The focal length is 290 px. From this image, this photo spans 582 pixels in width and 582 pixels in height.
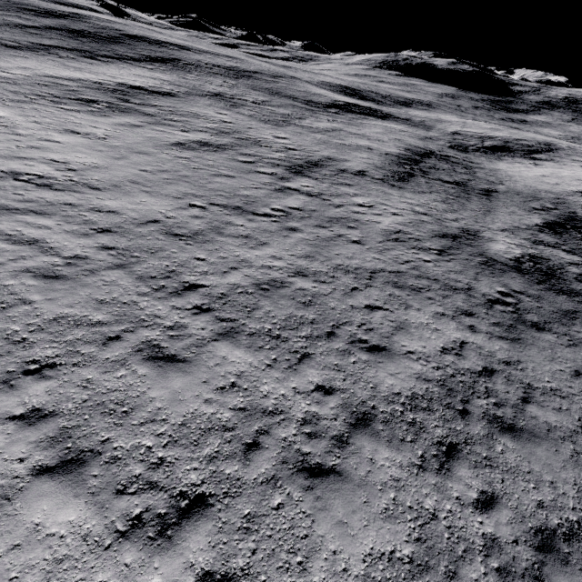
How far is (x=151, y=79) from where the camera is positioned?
117ft

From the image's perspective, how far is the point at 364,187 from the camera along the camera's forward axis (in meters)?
20.4

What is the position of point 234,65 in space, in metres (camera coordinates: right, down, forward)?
(-10.51, -41.79, 53.81)

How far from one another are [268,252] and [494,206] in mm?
21230

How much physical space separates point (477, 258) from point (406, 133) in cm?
3024

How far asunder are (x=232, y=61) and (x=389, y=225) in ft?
198

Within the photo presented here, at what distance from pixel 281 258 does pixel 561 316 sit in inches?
497

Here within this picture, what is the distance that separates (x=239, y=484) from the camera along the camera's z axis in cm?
538

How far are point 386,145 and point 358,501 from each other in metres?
32.7

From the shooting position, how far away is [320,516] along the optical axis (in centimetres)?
532

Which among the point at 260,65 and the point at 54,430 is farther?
the point at 260,65

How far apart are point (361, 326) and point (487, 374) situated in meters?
4.19

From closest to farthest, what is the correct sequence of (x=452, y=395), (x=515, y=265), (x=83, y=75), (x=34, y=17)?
(x=452, y=395), (x=515, y=265), (x=83, y=75), (x=34, y=17)

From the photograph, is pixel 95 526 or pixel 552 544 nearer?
pixel 95 526

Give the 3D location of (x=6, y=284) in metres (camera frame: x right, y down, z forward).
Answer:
(-7.18, -0.17, 7.36)

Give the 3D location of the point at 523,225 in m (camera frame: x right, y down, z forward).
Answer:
(16.97, -4.81, 21.25)

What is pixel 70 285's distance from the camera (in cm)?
787

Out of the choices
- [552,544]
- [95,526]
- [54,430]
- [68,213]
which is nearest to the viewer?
[95,526]

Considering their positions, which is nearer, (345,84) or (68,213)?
(68,213)

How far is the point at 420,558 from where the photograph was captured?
5.22m

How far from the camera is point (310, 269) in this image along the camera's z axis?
37.6 feet

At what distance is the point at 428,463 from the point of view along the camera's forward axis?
6.62m

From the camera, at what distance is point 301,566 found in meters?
4.72
